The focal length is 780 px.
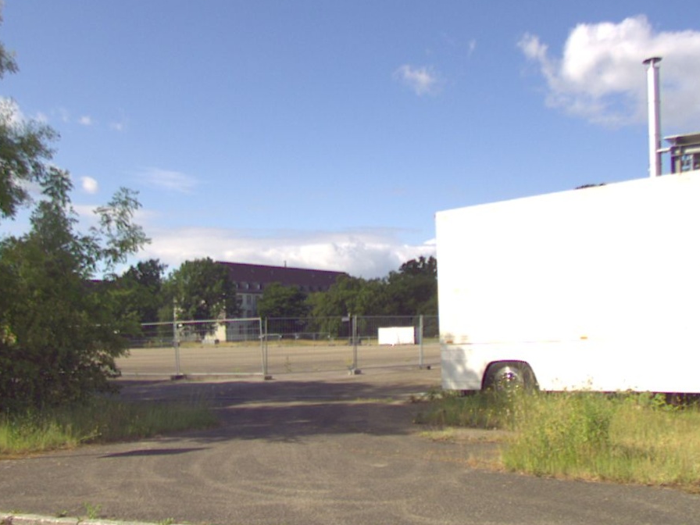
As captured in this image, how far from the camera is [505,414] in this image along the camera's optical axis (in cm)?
1213

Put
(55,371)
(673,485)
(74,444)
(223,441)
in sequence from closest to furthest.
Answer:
(673,485)
(74,444)
(223,441)
(55,371)

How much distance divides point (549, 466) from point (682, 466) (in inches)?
46.7

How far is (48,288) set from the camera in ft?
45.4

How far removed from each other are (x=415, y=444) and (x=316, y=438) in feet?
5.02

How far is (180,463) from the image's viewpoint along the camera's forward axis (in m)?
8.84

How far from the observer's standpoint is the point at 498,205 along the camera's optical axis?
14.4 m

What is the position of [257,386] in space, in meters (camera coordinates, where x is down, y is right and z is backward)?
(3.72, -2.88, -23.74)

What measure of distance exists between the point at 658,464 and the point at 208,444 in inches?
226

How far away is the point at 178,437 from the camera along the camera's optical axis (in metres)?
11.7

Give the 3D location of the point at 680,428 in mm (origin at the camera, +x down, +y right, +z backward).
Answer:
(2114, 4236, -10561)

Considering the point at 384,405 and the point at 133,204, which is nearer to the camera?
the point at 133,204

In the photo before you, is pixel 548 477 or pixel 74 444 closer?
pixel 548 477

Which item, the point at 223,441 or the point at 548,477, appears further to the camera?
the point at 223,441

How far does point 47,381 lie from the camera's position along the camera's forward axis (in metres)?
12.1

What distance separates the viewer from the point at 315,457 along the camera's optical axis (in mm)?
9393

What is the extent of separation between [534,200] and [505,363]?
9.20ft

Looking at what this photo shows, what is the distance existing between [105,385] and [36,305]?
206 centimetres

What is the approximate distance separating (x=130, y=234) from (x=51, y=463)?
543 centimetres

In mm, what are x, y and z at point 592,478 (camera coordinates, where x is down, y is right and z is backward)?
(2044, 2323, -7721)

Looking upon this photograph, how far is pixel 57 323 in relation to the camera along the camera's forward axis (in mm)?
11494

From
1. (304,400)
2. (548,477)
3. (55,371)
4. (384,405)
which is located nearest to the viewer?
(548,477)

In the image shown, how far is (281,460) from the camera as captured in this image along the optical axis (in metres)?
9.15
